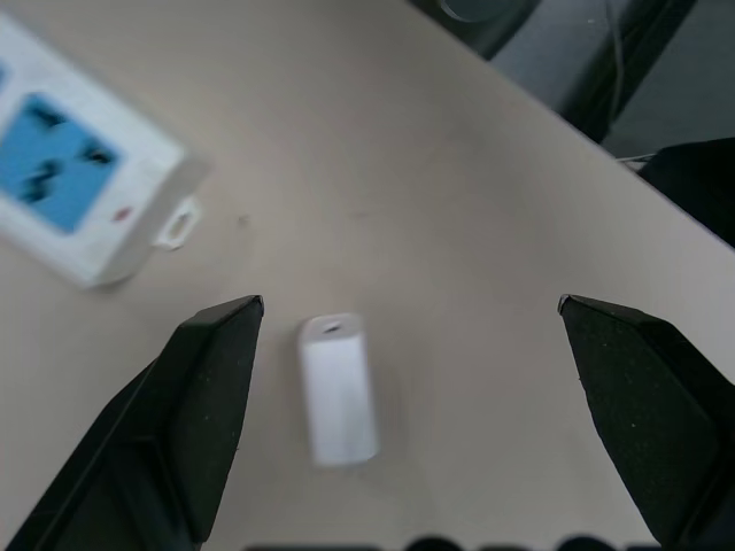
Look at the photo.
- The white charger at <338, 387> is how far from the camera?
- That's 16.6 centimetres.
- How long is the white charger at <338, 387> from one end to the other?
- I'd put the white charger at <338, 387> at 5.7 centimetres.
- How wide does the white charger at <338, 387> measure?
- roughly 2.4 centimetres
